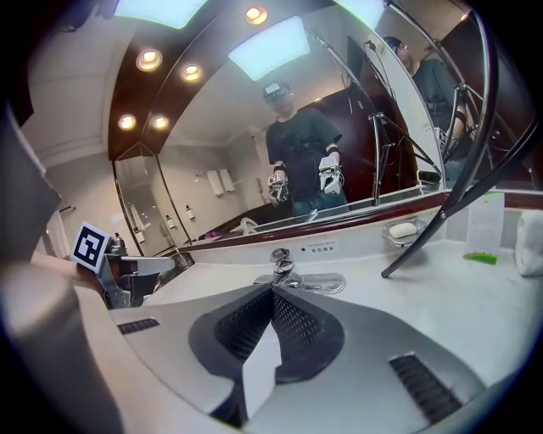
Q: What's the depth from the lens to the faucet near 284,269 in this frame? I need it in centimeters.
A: I'd say 28.8 cm.
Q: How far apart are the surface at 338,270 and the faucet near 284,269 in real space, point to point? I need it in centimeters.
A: It comes to 15.0 cm.
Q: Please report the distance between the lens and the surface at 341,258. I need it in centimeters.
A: I'd estimate 33.7 cm.
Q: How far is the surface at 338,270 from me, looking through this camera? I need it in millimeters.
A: The depth is 309 mm.
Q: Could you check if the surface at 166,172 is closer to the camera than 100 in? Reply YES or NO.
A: YES.
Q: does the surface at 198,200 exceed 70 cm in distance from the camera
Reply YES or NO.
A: YES.
